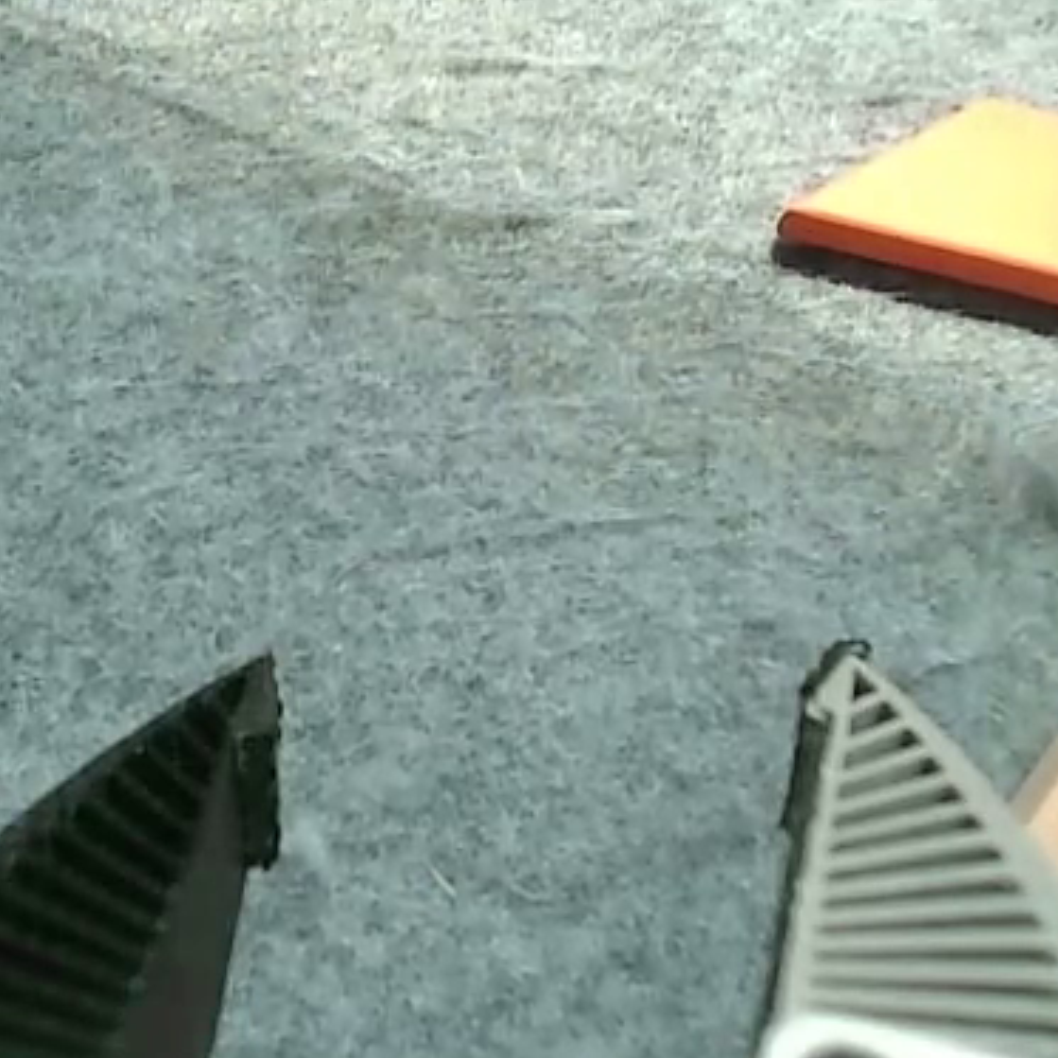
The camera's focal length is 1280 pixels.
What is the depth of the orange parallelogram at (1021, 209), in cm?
18.8
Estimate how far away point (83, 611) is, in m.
0.178
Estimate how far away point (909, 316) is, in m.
0.186
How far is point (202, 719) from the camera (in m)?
0.122
